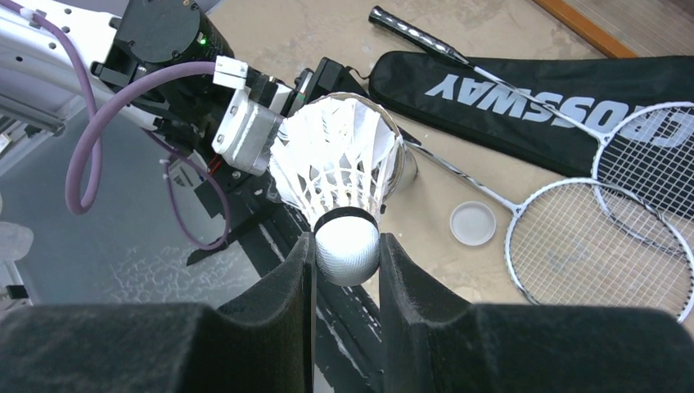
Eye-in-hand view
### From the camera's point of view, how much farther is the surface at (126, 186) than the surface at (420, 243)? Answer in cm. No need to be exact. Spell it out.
eleven centimetres

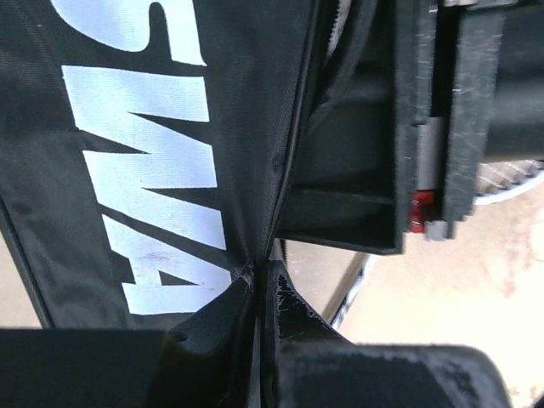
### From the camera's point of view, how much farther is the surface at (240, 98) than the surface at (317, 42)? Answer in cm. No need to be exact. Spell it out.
six centimetres

